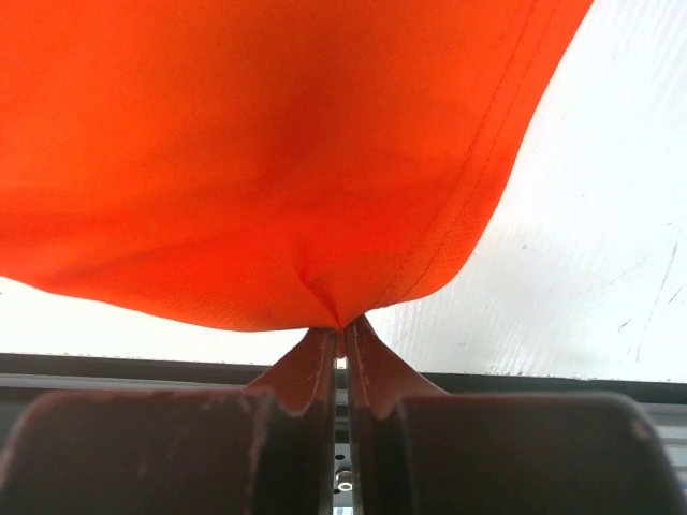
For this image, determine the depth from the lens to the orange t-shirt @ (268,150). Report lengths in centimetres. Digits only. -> 14.9
